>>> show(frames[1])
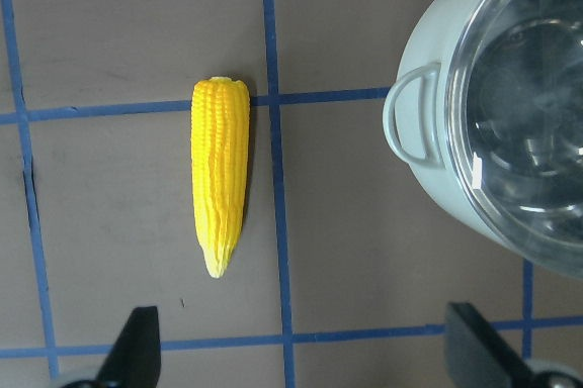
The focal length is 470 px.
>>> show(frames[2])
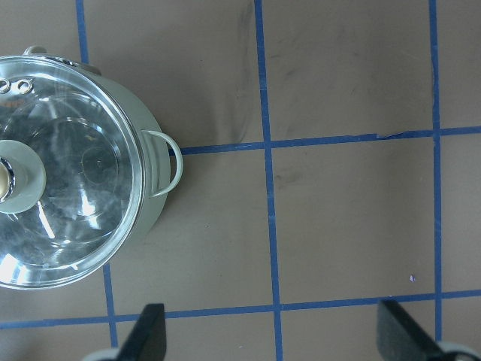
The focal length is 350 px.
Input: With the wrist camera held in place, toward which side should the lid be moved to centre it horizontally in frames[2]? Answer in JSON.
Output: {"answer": "right"}
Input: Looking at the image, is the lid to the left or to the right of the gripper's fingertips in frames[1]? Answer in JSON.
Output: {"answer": "right"}
